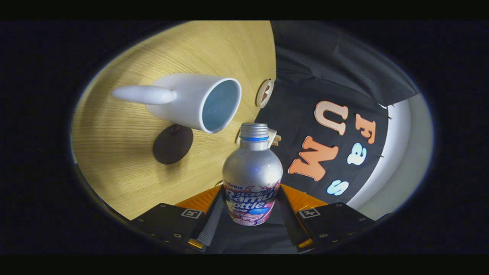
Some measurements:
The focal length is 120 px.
Q1. Give your best guess for how wide the silver bottle is.
Options: 2.7 centimetres | 13.1 centimetres | 6.0 centimetres
A1. 6.0 centimetres

Q2. How far into the scene is the silver bottle, counting from the camera?
Options: 4.9 centimetres | 10.5 centimetres
A2. 10.5 centimetres

